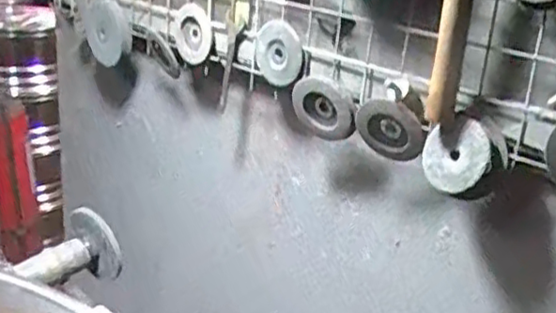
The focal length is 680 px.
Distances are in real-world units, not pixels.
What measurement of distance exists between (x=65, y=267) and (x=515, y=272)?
757 mm

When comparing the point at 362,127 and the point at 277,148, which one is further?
the point at 277,148

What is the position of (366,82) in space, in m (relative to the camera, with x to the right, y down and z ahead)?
(0.112, -0.093, 0.848)

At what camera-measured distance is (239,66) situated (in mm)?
1024

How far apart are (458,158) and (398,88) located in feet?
0.36

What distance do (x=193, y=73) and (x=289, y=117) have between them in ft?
0.71

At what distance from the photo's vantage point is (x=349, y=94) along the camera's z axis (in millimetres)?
858

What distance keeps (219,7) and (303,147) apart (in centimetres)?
25.7

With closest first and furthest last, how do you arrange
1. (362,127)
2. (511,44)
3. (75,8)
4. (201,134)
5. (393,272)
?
(511,44) → (362,127) → (393,272) → (201,134) → (75,8)

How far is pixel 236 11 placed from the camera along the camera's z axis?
38.70 inches

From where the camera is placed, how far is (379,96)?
2.803 ft

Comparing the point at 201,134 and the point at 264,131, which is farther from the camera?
the point at 201,134

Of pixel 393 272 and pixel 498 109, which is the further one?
pixel 393 272

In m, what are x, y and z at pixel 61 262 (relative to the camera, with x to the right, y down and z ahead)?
(-0.372, 0.182, 1.168)

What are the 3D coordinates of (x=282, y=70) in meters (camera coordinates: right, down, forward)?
(0.006, -0.122, 0.954)

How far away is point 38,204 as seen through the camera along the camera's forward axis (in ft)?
7.81

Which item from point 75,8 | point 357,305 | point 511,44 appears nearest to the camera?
point 511,44

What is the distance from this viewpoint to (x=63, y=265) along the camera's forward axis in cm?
117.2

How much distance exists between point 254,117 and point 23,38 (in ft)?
4.60

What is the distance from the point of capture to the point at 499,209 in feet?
2.49

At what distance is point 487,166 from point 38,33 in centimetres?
185.7

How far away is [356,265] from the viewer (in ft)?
3.33

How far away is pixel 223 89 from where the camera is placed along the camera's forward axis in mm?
1071
